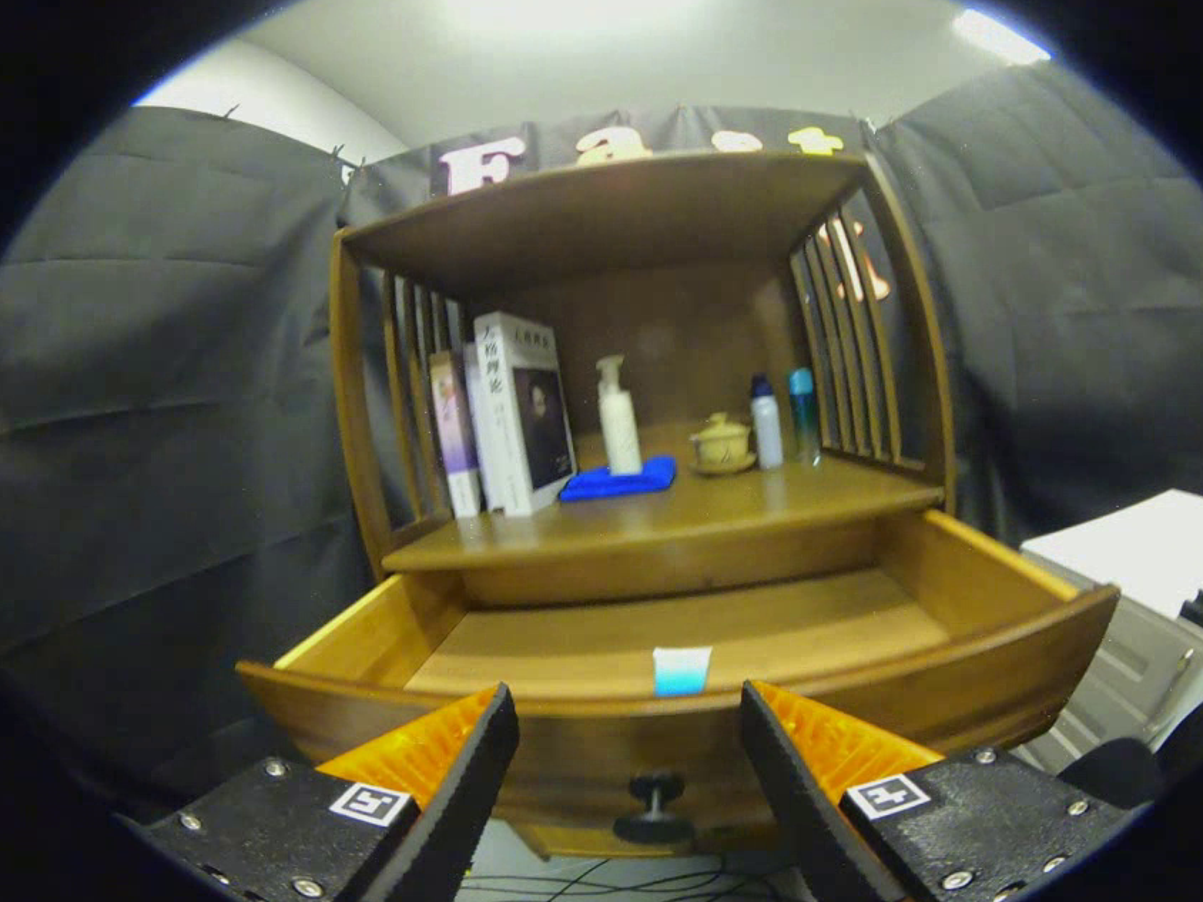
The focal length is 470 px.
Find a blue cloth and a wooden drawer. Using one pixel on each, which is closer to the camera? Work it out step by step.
Blue cloth: pixel (590, 486), depth ~ 57.6 cm
Wooden drawer: pixel (908, 619), depth ~ 35.0 cm
Compare the depths: 35.0 < 57.6
Closer: wooden drawer
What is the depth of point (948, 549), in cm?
31.0
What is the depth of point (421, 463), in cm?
52.9
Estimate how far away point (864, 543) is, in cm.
46.4
